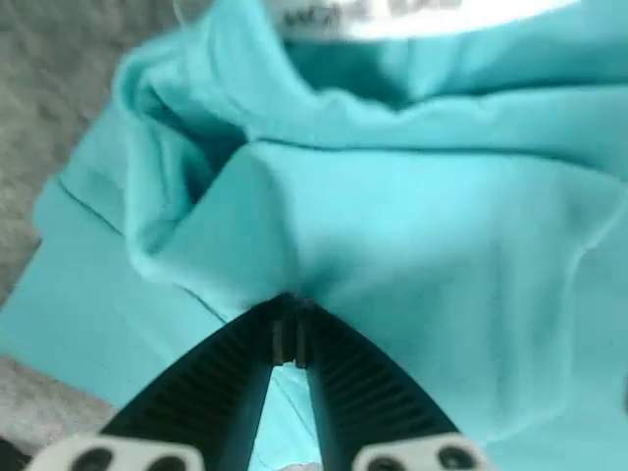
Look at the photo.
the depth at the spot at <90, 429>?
193 mm.
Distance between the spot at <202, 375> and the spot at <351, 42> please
Estimated: 74 mm.
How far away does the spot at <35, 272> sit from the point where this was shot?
It's 132 mm away.
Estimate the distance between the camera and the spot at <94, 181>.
Roughly 109 mm.
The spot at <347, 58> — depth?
84 mm, roughly.
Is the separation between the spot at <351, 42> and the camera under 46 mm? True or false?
false
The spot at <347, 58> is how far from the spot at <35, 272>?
About 111 mm.
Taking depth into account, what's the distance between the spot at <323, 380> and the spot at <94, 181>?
Somewhere around 73 mm.
